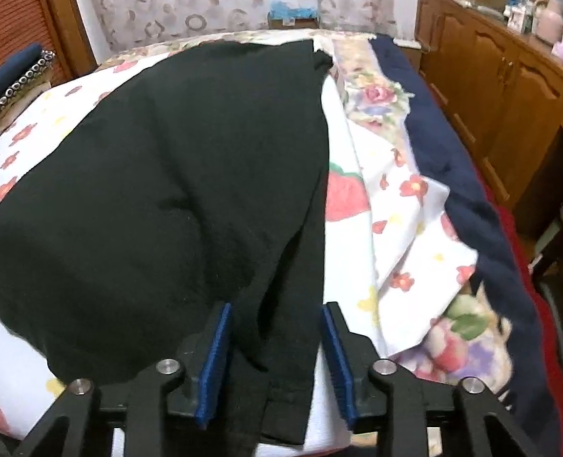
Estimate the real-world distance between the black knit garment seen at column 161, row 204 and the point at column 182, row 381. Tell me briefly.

It comes to 11.5 cm.

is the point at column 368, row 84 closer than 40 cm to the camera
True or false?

False.

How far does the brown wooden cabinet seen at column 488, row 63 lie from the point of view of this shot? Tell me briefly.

Around 95.4 cm.

